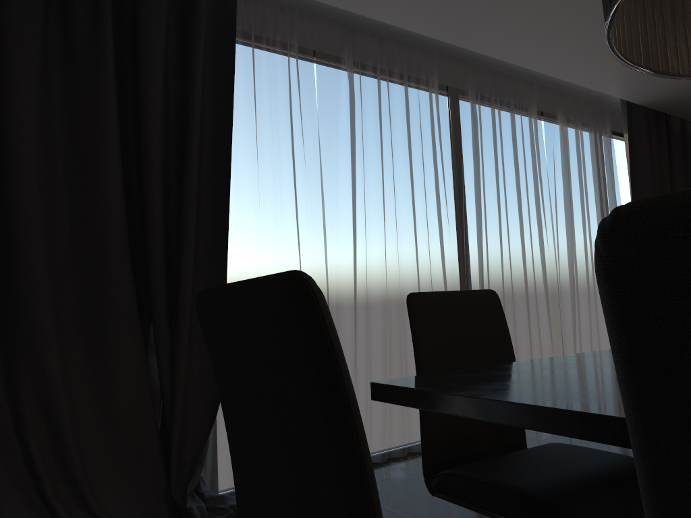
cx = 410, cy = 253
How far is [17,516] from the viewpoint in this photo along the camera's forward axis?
2.15 meters

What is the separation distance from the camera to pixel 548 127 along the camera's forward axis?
16.3ft

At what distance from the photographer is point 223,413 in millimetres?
844

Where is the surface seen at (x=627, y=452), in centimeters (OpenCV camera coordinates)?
(126, 117, 346)

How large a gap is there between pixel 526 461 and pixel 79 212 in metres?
2.07

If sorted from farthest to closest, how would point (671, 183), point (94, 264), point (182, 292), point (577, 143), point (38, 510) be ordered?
1. point (671, 183)
2. point (577, 143)
3. point (182, 292)
4. point (94, 264)
5. point (38, 510)

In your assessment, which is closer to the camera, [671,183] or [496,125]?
[496,125]

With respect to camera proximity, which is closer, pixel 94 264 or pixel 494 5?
pixel 94 264

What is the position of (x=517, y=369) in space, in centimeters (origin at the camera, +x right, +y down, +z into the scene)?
(25, 27, 139)

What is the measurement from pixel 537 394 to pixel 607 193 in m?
4.78

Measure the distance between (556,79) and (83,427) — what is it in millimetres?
4071

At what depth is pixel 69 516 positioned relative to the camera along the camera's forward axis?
7.42 ft

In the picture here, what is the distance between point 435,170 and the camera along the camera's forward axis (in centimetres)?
402

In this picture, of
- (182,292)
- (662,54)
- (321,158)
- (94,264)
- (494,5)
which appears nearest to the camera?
(662,54)

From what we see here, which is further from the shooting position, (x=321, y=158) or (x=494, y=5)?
(x=321, y=158)

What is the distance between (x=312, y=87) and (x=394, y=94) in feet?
2.13

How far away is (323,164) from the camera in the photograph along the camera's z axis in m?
3.49

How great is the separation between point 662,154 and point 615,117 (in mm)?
613

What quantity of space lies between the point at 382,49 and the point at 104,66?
6.05ft

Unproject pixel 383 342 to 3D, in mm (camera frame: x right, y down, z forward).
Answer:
(-165, 541, 3602)

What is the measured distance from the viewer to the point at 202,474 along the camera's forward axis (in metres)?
2.83

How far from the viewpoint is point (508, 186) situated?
4.60 metres

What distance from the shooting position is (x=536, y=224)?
471 centimetres
